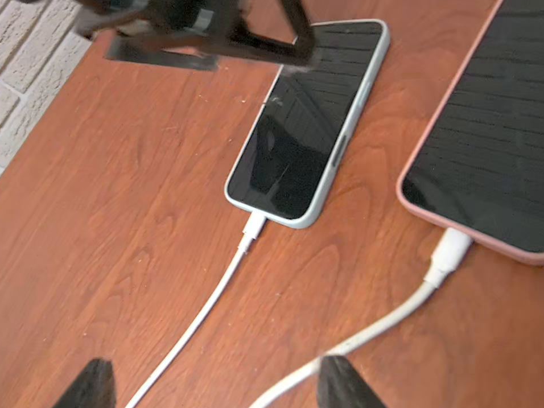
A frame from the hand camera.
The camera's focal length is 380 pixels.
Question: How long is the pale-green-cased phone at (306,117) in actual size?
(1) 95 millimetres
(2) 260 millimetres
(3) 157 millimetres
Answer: 3

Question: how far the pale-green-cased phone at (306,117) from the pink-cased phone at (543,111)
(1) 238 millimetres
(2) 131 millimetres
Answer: 2

